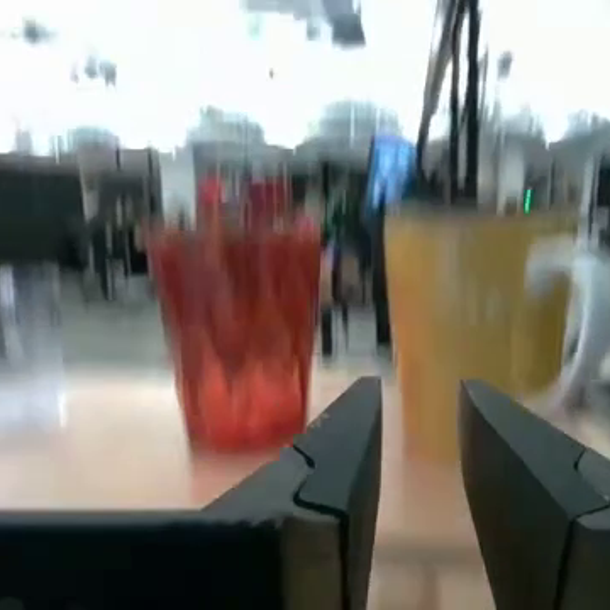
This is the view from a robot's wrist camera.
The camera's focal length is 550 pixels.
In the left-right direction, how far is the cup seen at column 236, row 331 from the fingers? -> 7.8 cm to the left
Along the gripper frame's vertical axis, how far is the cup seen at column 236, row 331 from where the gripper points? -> 4.3 cm down
